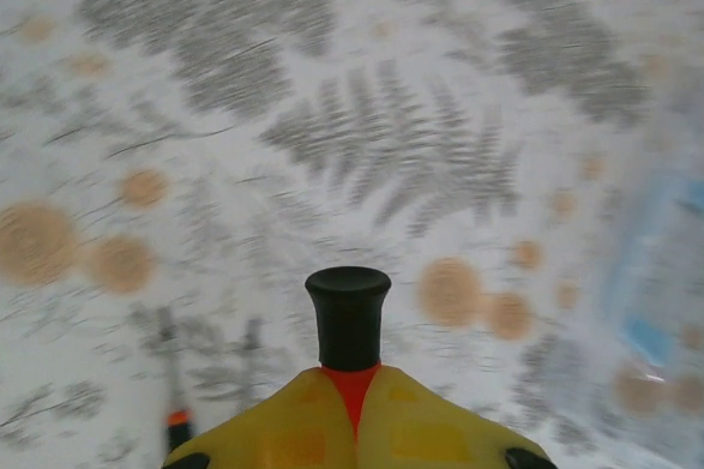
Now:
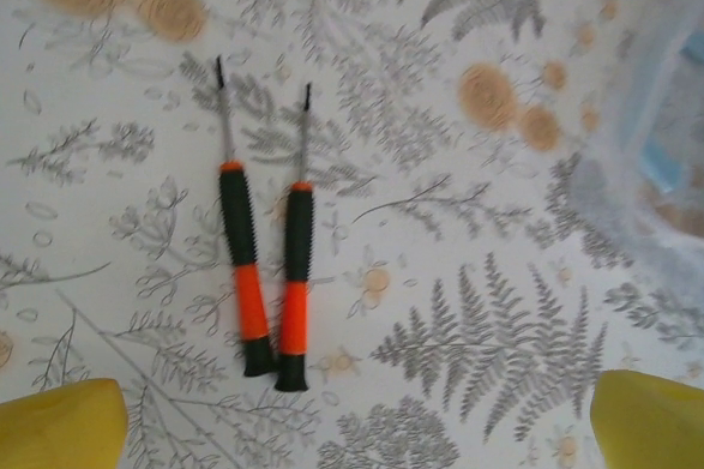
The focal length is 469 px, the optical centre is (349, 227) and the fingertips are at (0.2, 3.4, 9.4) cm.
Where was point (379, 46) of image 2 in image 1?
[332, 259]
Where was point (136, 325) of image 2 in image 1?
out of view
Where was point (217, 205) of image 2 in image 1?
[165, 450]
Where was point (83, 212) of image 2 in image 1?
out of view
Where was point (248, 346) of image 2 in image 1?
out of view
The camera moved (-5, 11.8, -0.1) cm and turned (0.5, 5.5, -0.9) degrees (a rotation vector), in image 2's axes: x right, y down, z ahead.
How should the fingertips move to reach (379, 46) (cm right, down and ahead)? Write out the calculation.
In image 1: (332, 259)
Lens distortion: small
Corrected for the turn = (332, 259) rotated by (-0.5, -5.5, 0.9) degrees = (286, 263)
Disparity in y = 263 - 46 = 217 px
Pixels from centre = 263 - 227 = 36 px
Depth = (focal length * move down - pixels from centre * move ahead) / disparity = (469 * 11.8 - 36 * (-0.1)) / 217 = (5534.2 - (-3.6)) / 217 = 5537.8 / 217 = 25.5 cm
Right of the camera = (x - centre x) * depth / focal length = (379 - 349) * 25.5 / 469 = 1.6 cm
Down from the camera = (y - centre y) * depth / focal length = (46 - 227) * 25.5 / 469 = -9.8 cm
From the fingertips = (right, down, depth) - fingertips = (1.6, -9.8, 25.5) - (0.2, 3.4, 9.4) = (1.4, -13.2, 16.1) cm
Between the fingers? no
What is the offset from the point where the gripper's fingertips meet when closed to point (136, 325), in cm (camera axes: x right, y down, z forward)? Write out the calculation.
In image 1: out of view, so can't triangulate
Estimated depth ≈ 19.6 cm
Right of the camera = (x - centre x) * depth / focal length = (136 - 349) * 19.6 / 469 = -8.9 cm
Down from the camera = (y - centre y) * depth / focal length = (325 - 227) * 19.6 / 469 = 4.1 cm
From the fingertips = (right, down, depth) - fingertips = (-8.9, 4.1, 19.6) - (0.2, 3.4, 9.4) = (-9.1, 0.7, 10.2) cm
Between the fingers? no
